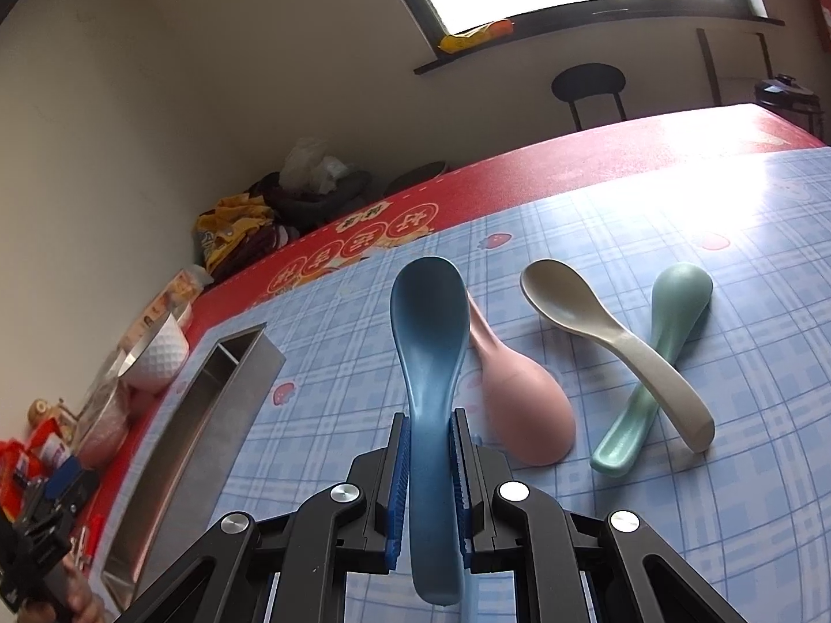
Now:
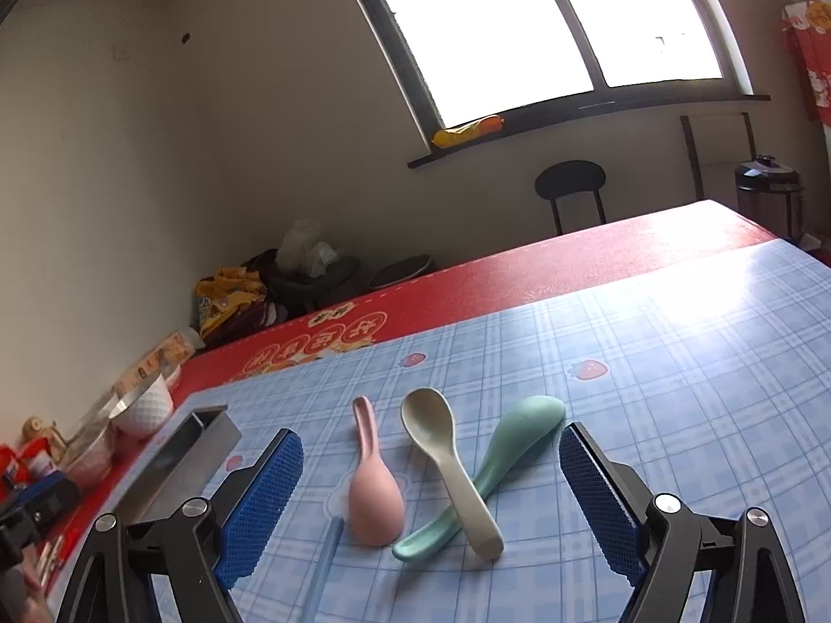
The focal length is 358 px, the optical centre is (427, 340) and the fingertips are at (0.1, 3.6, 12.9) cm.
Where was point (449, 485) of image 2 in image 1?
[638, 365]
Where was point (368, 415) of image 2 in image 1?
[469, 303]
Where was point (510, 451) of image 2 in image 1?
[683, 322]
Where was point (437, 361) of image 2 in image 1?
[529, 239]
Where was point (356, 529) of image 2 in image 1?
[512, 448]
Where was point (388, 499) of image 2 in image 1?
[550, 399]
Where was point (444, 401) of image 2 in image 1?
[576, 273]
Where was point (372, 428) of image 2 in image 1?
[480, 317]
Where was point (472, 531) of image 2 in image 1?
[683, 419]
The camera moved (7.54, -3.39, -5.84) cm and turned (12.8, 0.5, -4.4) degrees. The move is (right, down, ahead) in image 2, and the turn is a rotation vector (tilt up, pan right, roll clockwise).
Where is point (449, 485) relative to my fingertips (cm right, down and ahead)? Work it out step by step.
Match in image 1: (638, 365)
Lens distortion: too large to triangulate
Depth by eye ≈ 18.7 cm
Right of the camera ≈ 1.3 cm
Down from the camera ≈ 8.1 cm
Offset = (right, down, depth) - fingertips = (1.3, 8.1, 18.7) - (0.1, 3.6, 12.9) = (1.2, 4.5, 5.8) cm
Is that point where the fingertips would close? no
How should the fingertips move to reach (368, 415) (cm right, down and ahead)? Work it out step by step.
Match in image 1: (469, 303)
Lens distortion: small
Without the rotation = (469, 303) rotated by (-12.8, -0.5, 4.4) degrees = (466, 386)
Parallax in x = 466 - 368 = 98 px
Pixels from centre = 466 - 427 = 39 px
Depth = (focal length × move right - pixels from centre × move ahead) / parallax = (358 × 7.54 - 39 × (-5.84)) / 98 = (2699.32 - (-227.76)) / 98 = 2927.08 / 98 = 29.9 cm
Right of the camera ≈ -5.1 cm
Down from the camera ≈ 6.4 cm
Offset = (right, down, depth) - fingertips = (-5.1, 6.4, 29.9) - (0.1, 3.6, 12.9) = (-5.2, 2.8, 17.0) cm
Is that point where the fingertips would close? no
